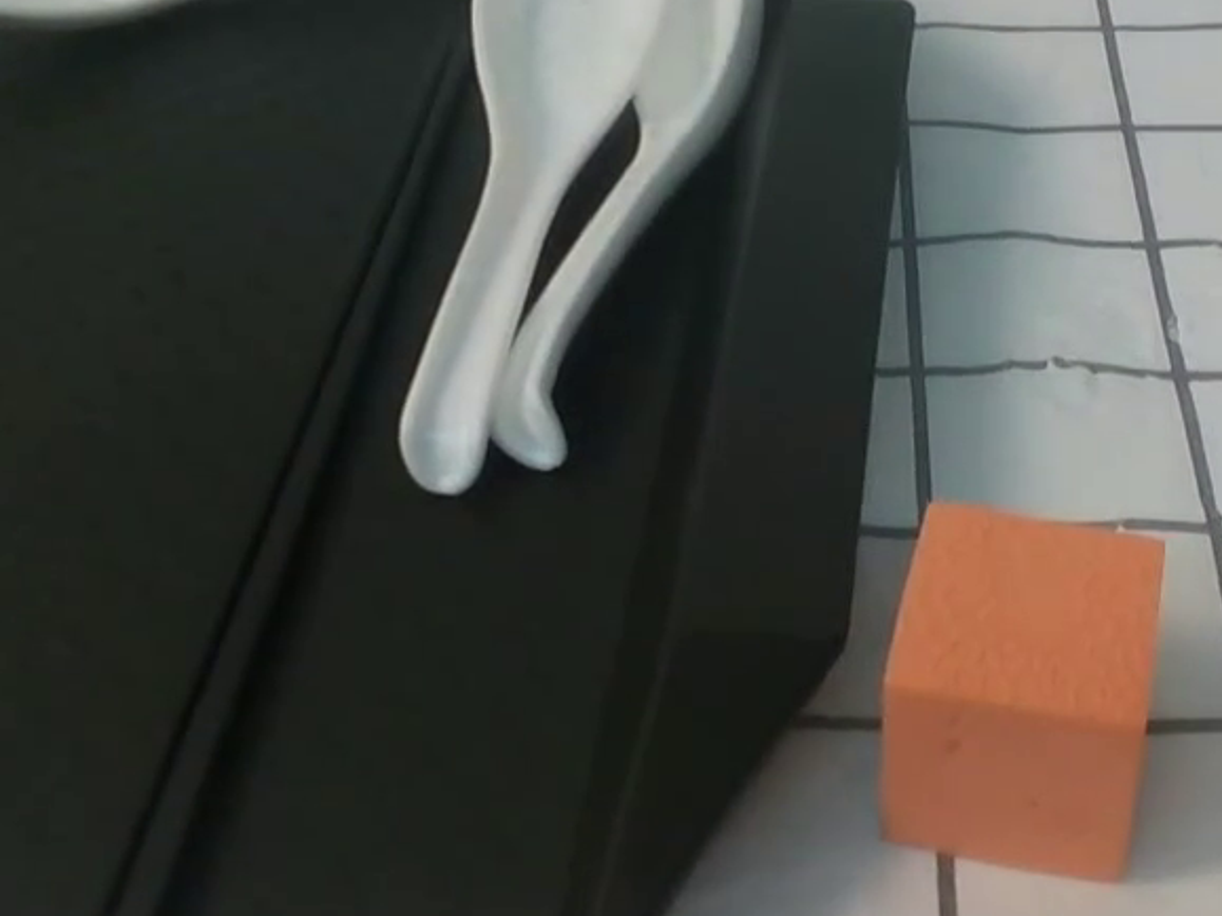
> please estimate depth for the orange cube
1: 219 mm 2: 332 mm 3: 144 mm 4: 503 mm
1: 219 mm
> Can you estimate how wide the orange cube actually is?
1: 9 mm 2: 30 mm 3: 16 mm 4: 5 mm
2: 30 mm
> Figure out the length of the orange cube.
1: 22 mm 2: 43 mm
2: 43 mm
